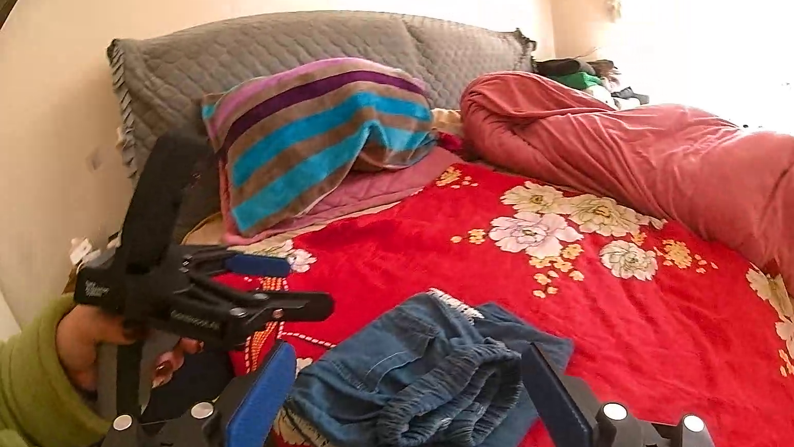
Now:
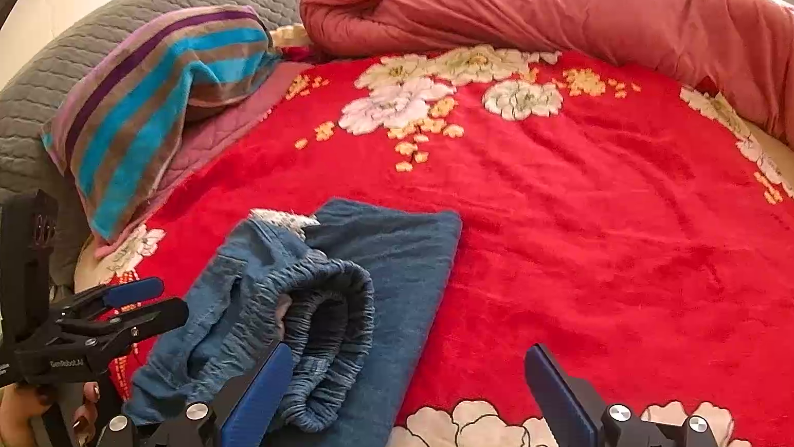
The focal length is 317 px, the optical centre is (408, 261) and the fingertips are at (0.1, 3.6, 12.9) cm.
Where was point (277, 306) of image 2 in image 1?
[475, 368]
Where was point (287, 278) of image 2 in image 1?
[486, 353]
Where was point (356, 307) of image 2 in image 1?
[510, 381]
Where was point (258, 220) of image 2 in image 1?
[439, 299]
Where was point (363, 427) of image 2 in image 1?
out of view
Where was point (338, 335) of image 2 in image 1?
[491, 394]
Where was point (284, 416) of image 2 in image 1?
[455, 432]
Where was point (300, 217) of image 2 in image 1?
[470, 308]
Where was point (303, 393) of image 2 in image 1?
[472, 422]
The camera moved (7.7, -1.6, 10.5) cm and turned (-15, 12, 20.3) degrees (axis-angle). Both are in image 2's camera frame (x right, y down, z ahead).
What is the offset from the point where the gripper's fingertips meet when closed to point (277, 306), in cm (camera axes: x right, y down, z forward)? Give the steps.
Same point in image 1: (475, 368)
Lens distortion: too large to triangulate
Depth by eye ~ 13.6 cm
Right of the camera ~ -6.0 cm
Down from the camera ~ 2.1 cm
From the fingertips = (right, down, depth) - fingertips = (-6.0, 2.1, 13.6) - (0.1, 3.6, 12.9) = (-6.1, -1.5, 0.7) cm
Between the fingers? no
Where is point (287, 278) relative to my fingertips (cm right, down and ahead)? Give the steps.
Same point in image 1: (486, 353)
Lens distortion: too large to triangulate
Depth by eye ~ 14.1 cm
Right of the camera ~ -5.7 cm
Down from the camera ~ 0.8 cm
From the fingertips = (right, down, depth) - fingertips = (-5.7, 0.8, 14.1) - (0.1, 3.6, 12.9) = (-5.8, -2.8, 1.2) cm
Between the fingers? no
